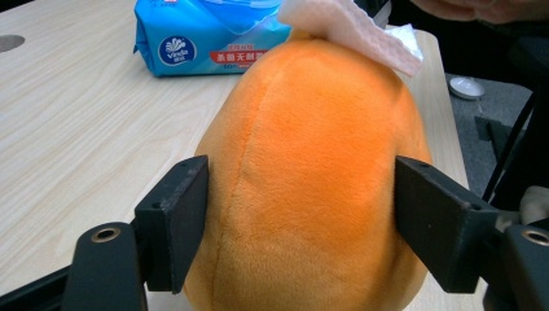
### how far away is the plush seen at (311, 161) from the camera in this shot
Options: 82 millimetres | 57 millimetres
82 millimetres

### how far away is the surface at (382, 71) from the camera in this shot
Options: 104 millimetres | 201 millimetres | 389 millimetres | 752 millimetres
104 millimetres

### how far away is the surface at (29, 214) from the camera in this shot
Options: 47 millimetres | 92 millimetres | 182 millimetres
182 millimetres

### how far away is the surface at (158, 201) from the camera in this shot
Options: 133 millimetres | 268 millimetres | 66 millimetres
66 millimetres

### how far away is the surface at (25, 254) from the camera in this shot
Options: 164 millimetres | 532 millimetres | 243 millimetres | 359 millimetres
164 millimetres

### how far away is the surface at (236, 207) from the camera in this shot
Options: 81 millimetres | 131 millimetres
81 millimetres

